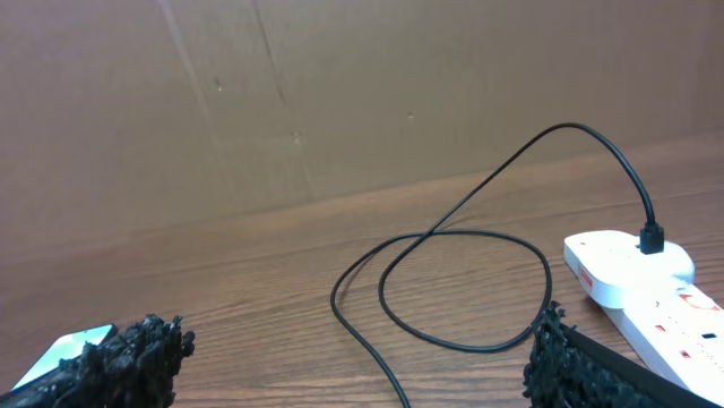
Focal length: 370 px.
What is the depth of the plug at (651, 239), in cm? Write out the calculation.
Physical size ≈ 2.3 cm
Edge pixels: (651, 223), (651, 253)
Size in the image = 253 − 223 = 30 px
Depth = focal length × physical size ÷ size in the image = 370 × 2.3 ÷ 30 = 28.4 cm
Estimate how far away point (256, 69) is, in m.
0.580
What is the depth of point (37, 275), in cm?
65.0
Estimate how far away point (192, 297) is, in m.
0.474
